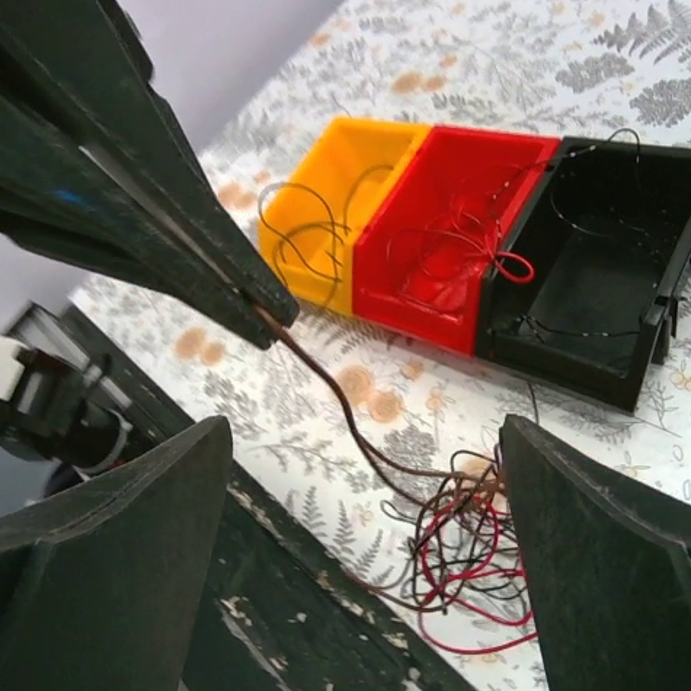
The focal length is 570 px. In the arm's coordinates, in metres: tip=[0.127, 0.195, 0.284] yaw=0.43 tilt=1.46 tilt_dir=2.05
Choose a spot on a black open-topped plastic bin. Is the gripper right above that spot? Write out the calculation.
Black open-topped plastic bin: at (613, 226)
Going straight down, the gripper lands at: (547, 603)
Error right in the picture ≈ 0.100 m
Error up in the picture ≈ 0.279 m
Picture right, in the arm's axes = (cos(yaw), sin(yaw)) = (cos(0.43), sin(0.43)) = (0.909, 0.417)
Picture up, in the arm's axes = (-sin(yaw), cos(yaw)) = (-0.417, 0.909)
Move = error right × picture right + error up × picture up = 0.100 × (0.909, 0.417) + 0.279 × (-0.417, 0.909) = (-0.025, 0.295) m
Goal = tip + move = (0.127, 0.195) + (-0.025, 0.295) = (0.102, 0.490) m
Distance to move = √((-0.025)² + 0.295²) = 0.296 m
Lined up (within 0.02 m)? 0.296 ≥ 0.02, so no
